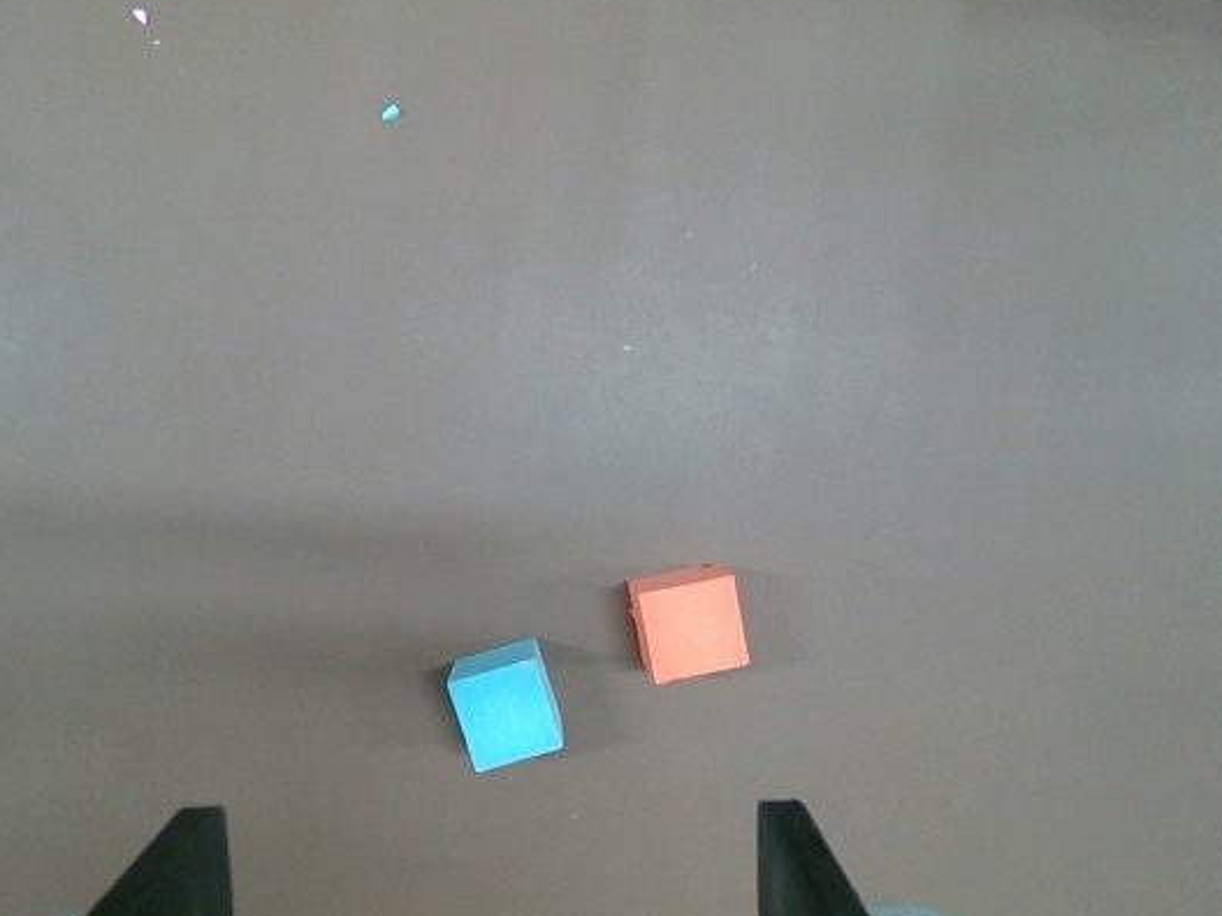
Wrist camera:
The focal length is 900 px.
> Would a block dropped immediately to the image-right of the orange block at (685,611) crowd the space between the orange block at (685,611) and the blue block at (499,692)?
No
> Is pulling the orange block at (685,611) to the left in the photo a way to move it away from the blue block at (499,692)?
No
